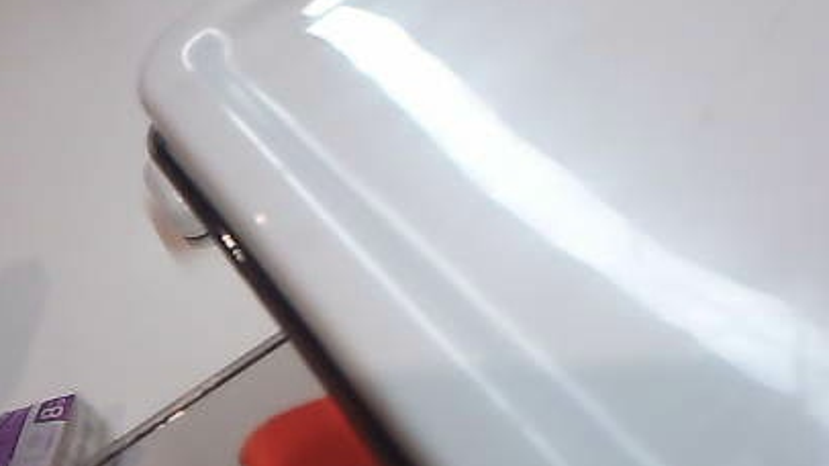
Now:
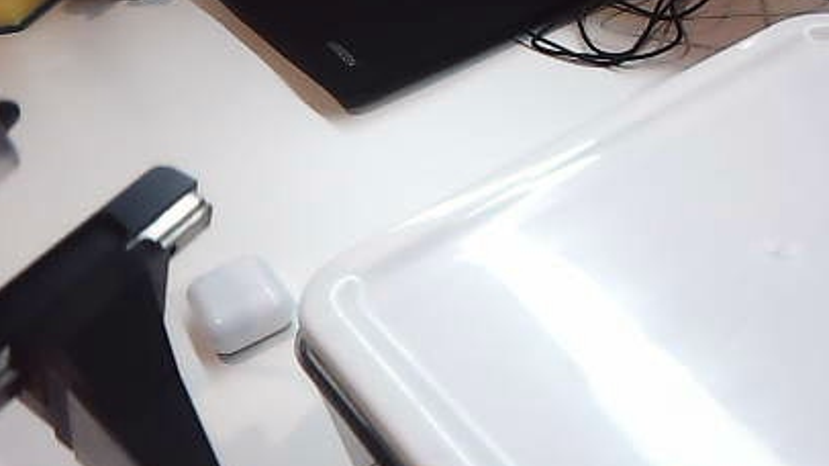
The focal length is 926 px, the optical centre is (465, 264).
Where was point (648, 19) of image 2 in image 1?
out of view
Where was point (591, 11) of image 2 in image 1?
out of view
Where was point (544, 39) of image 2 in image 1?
out of view
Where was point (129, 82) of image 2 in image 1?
out of view
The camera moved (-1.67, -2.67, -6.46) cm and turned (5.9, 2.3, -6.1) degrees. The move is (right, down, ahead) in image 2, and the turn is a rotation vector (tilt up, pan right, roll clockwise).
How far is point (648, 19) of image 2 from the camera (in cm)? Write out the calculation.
Same point in image 1: out of view, so can't triangulate
Estimated depth: about 62.4 cm
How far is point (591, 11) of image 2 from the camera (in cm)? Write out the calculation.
Same point in image 1: out of view, so can't triangulate
Estimated depth: about 64.8 cm
